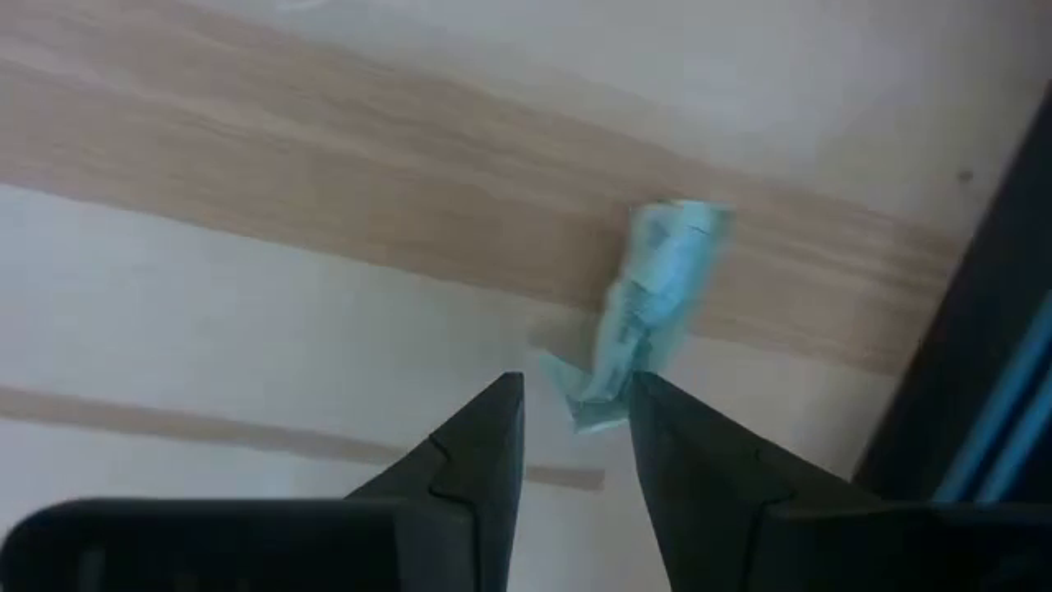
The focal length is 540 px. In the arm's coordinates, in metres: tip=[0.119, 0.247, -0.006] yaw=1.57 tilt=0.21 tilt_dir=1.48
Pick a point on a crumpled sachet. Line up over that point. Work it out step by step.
Crumpled sachet: pixel (579, 395)
Spot straight below the gripper: (567, 368)
Gap right in the image ≈ 0.002 m
Gap up in the image ≈ -0.006 m
Image right, in the arm's axes = (cos(yaw), sin(yaw)) = (cos(1.57), sin(1.57)) = (0.001, 1.000)
Image up, in the arm's axes = (-sin(yaw), cos(yaw)) = (-1.000, 0.001)
Move = gap right · image right + gap up · image up = 0.002 · (0.001, 1.000) + (-0.006) · (-1.000, 0.001) = (0.006, 0.002) m
New position = tip + move = (0.119, 0.247) + (0.006, 0.002) = (0.125, 0.249) m
Distance to move = √(0.006² + 0.002²) = 0.006 m
Lined up before moving (within 0.02 m)? 0.006 < 0.02, so yes
